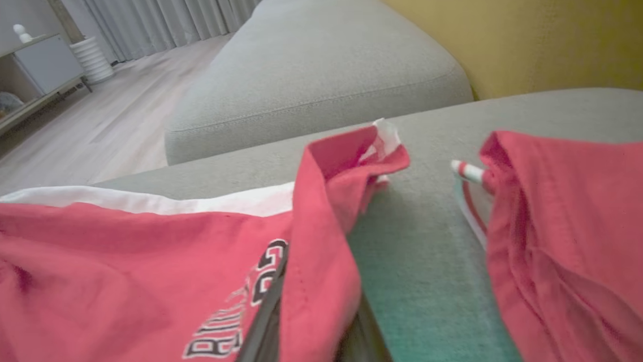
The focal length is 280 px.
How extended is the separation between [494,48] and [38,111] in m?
3.374

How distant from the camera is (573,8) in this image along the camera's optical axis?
13.62 inches

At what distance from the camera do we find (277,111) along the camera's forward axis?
475 mm

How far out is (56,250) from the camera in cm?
15.6

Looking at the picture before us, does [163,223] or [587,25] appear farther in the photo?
[587,25]

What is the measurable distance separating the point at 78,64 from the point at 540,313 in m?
3.257

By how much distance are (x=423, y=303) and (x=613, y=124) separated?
0.809 feet

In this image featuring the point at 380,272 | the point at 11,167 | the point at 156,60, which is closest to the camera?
the point at 380,272

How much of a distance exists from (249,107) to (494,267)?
44.6 centimetres

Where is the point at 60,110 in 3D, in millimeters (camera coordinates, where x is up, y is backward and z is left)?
(579, -2205, 2115)

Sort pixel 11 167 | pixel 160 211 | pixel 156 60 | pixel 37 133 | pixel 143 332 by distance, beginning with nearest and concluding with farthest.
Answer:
pixel 143 332
pixel 160 211
pixel 11 167
pixel 37 133
pixel 156 60

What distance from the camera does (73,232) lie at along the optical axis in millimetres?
159

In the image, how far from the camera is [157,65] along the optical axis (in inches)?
105.19

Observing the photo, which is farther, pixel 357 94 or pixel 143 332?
pixel 357 94

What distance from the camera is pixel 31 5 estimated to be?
233.0 cm

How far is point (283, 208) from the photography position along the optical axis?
176 millimetres

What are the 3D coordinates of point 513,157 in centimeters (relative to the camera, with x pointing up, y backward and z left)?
(1.0, -12.4, -8.3)

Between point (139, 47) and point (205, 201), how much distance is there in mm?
3942

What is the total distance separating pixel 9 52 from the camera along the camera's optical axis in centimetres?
179.7

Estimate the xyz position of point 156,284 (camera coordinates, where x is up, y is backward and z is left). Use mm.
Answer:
(-54, -139, 87)

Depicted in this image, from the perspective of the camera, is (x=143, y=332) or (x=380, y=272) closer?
(x=143, y=332)

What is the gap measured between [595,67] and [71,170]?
5.859 feet

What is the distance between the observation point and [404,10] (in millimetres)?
868
